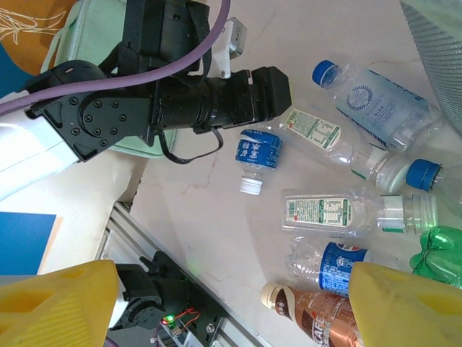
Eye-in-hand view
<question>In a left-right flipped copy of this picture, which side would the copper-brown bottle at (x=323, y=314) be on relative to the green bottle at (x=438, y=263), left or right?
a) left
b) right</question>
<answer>b)</answer>
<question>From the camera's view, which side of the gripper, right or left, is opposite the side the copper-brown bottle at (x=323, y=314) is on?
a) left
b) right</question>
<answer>a)</answer>
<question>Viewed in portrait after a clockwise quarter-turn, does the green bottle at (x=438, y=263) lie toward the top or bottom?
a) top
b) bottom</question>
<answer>b)</answer>
